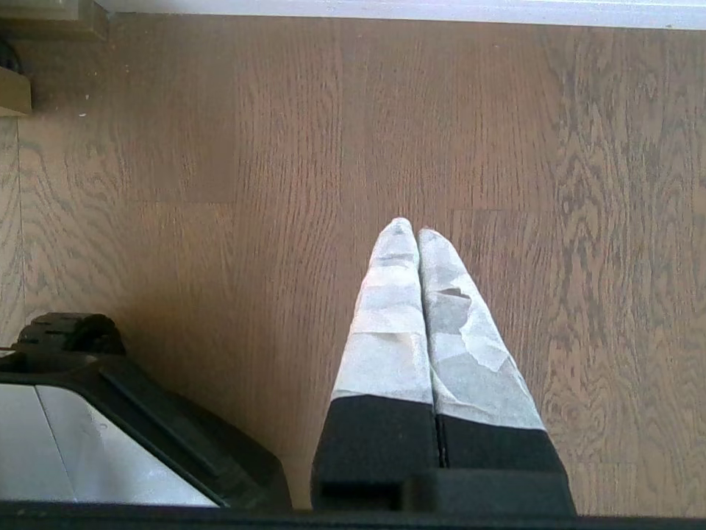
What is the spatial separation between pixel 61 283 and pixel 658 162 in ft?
2.330

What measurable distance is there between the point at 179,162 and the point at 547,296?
45.4cm

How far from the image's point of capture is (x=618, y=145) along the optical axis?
0.529m

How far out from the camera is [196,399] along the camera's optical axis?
0.577m

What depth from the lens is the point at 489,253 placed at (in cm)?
54.7

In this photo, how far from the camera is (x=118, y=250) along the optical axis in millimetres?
561

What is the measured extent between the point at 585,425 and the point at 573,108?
1.231 feet

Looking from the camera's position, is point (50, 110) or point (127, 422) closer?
point (127, 422)

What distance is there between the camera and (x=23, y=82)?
1.719 ft

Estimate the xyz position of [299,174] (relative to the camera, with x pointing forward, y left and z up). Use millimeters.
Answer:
(546, 62, 103)

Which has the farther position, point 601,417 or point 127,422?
point 601,417

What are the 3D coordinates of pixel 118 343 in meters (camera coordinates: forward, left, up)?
(0.532, 0.261, -0.087)

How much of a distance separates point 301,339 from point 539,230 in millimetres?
306

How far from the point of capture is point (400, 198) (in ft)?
1.788

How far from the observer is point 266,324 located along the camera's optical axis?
1.848 ft

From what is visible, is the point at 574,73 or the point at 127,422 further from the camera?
the point at 574,73

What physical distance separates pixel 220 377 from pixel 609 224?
1.615 feet

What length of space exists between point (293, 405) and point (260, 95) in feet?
1.193

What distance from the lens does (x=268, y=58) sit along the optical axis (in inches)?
21.08

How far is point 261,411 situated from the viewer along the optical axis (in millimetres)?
575

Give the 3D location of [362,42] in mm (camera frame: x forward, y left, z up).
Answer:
(531, -11, 249)
